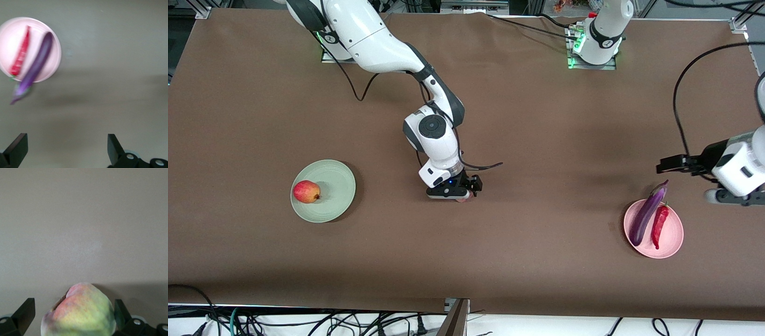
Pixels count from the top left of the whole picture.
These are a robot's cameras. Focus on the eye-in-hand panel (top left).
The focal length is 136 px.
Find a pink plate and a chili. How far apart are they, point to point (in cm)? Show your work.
Pink plate: pixel (5, 38), depth ~ 41.8 cm
Chili: pixel (21, 52), depth ~ 41.6 cm
Offset in the image plane ~ 6.8 cm
Depth offset = 41.8 - 41.6 = 0.2 cm
Total distance = sqrt(offset in the image plane**2 + depth offset**2) = sqrt(6.8**2 + 0.2**2) = 6.8 cm
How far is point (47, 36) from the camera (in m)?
0.41
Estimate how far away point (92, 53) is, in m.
0.46
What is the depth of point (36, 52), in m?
0.44
